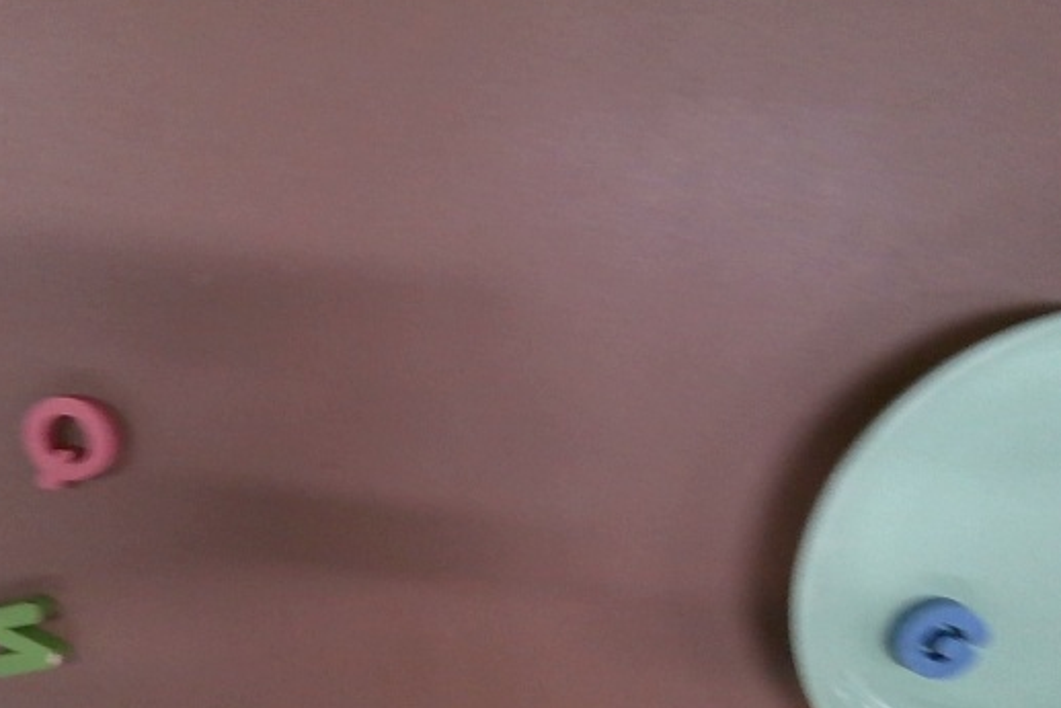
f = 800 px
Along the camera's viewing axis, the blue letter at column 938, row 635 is 30cm out.
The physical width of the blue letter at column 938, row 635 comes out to 3cm.
